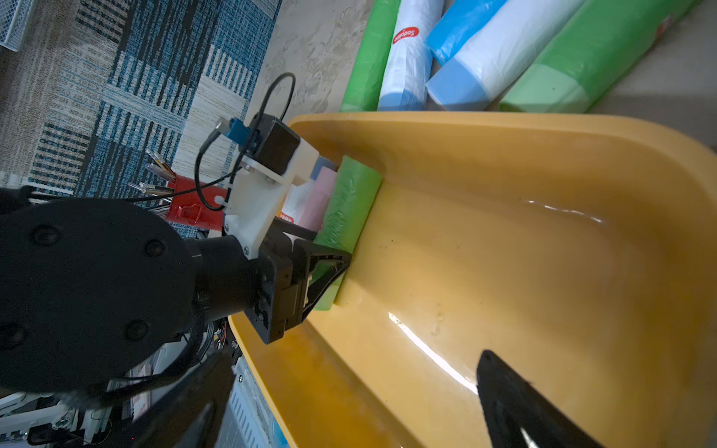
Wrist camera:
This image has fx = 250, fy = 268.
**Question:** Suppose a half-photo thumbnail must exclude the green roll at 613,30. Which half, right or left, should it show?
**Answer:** left

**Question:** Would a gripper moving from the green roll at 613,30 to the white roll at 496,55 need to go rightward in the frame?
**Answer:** no

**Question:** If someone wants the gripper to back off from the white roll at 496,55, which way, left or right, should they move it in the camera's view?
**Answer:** left

